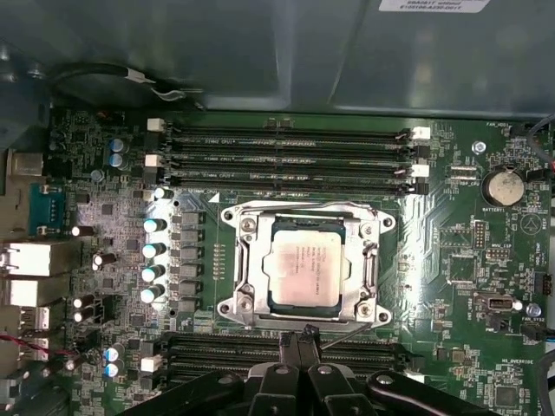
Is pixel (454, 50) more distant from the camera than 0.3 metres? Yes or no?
No.
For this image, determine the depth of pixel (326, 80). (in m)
0.161 metres.
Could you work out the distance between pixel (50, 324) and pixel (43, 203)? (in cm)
7.2 centimetres.
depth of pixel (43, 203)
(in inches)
8.0 inches.
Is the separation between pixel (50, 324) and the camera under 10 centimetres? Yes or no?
No.
